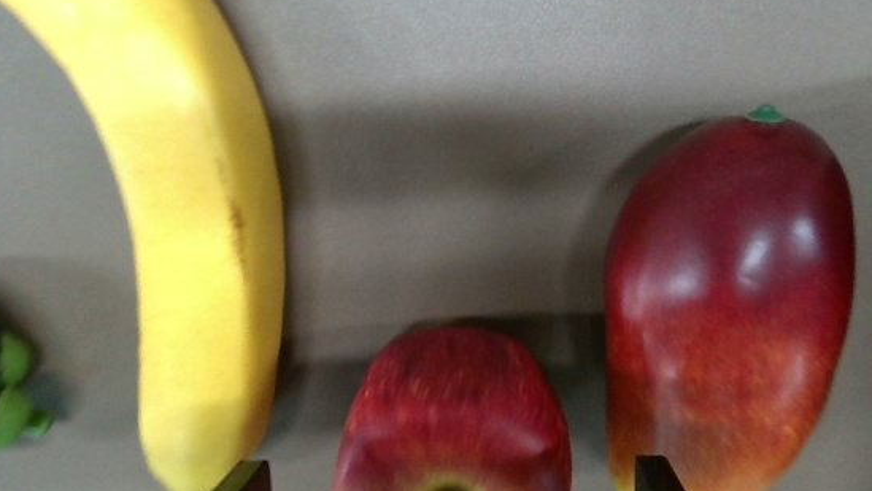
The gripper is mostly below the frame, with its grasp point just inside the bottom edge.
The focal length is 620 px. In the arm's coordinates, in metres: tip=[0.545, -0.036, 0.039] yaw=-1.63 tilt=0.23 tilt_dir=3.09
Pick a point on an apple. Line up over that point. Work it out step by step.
Apple: pixel (453, 466)
Going straight down, the gripper lands at: (457, 471)
Error right in the image ≈ 0.000 m
Error up in the image ≈ 0.009 m
Image right, in the arm's axes = (cos(yaw), sin(yaw)) = (cos(-1.63), sin(-1.63)) = (-0.059, -0.998)
Image up, in the arm's axes = (-sin(yaw), cos(yaw)) = (0.998, -0.059)
Move = error right × image right + error up × image up = 0.000 × (-0.059, -0.998) + 0.009 × (0.998, -0.059) = (0.009, -0.001) m
New position = tip + move = (0.545, -0.036) + (0.009, -0.001) = (0.554, -0.037) m
Distance to move = √(0.009² + (-0.001)²) = 0.009 m
Lined up before moving (within 0.02 m)? 0.009 < 0.02, so yes
